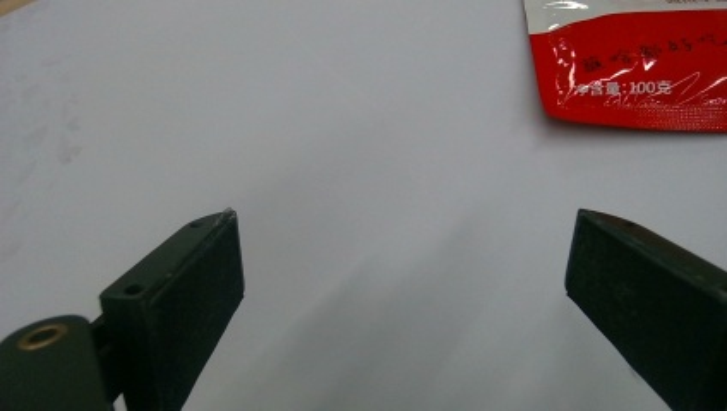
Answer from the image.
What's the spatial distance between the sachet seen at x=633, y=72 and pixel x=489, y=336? 131 millimetres
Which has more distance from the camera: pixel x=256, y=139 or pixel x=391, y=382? Pixel x=256, y=139
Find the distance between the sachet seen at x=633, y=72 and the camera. 160 millimetres
